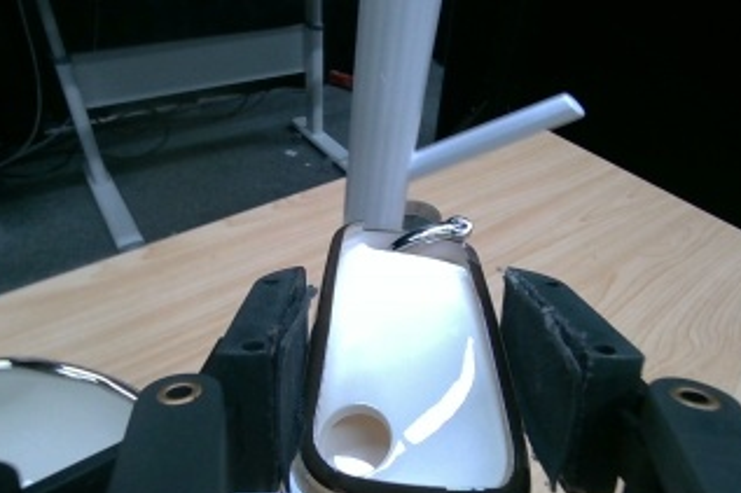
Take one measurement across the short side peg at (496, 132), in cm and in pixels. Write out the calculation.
Physical size: about 4.7 cm
Edge pixels: (410, 164), (579, 103)
Size in pixels = sqrt((579 - 410)^2 + (164 - 103)^2) = 180 px
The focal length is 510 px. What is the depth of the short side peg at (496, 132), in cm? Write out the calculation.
Distance from the camera = focal length * physical size / size in pixels = 510 * 4.7 / 180 = 13.3 cm
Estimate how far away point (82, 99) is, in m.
1.394
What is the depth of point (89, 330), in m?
0.341
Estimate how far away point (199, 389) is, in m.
0.067
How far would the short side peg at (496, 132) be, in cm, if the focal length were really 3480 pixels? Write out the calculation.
Distance from the camera = focal length * physical size / size in pixels = 3480 * 4.7 / 180 = 90.9 cm
